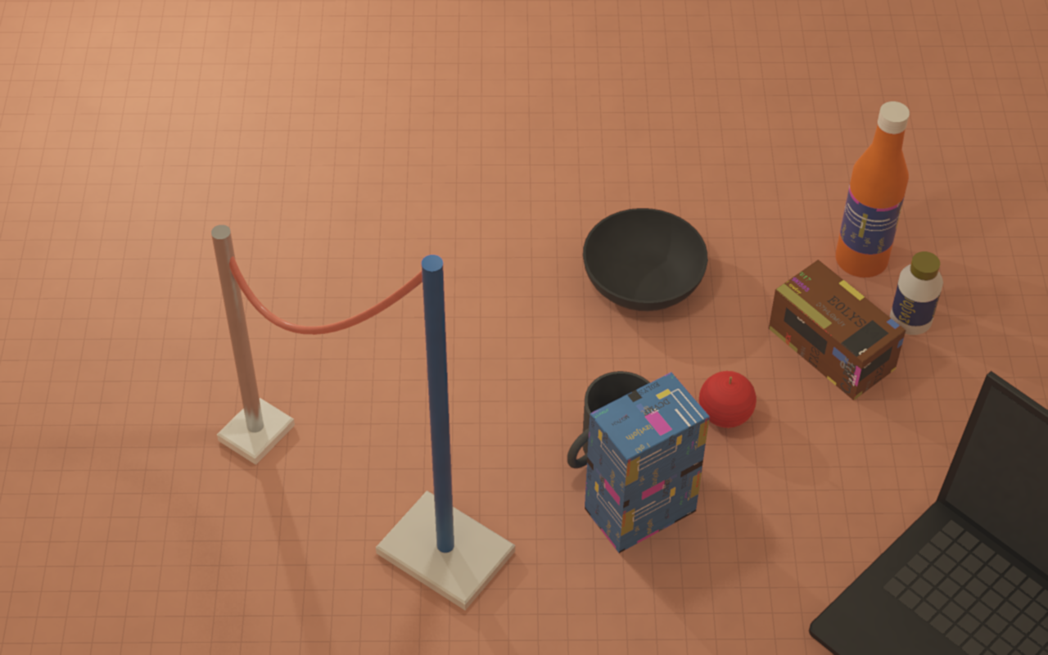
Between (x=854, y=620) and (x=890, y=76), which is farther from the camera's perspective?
(x=890, y=76)

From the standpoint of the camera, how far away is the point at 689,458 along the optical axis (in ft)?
6.00

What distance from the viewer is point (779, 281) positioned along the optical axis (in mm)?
2114

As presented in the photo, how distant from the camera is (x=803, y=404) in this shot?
200.8 cm

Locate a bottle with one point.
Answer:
[875,197]

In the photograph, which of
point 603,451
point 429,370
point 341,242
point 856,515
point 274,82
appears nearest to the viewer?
point 429,370

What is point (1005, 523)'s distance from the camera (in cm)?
186.3

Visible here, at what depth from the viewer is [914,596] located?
1.85 meters

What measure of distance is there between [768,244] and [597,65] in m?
0.34

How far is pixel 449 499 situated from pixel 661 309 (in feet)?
1.26

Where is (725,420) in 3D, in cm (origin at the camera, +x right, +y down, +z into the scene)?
(20.9, 9.6, 195.6)

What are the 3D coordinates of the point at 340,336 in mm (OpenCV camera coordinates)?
(-200, 9, 2060)

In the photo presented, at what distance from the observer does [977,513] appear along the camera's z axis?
1.89 meters

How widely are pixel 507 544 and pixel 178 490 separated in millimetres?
345

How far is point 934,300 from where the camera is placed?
202.8cm

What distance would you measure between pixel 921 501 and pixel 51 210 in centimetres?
102.7

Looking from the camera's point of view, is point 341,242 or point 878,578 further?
point 341,242

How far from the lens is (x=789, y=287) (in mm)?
2018
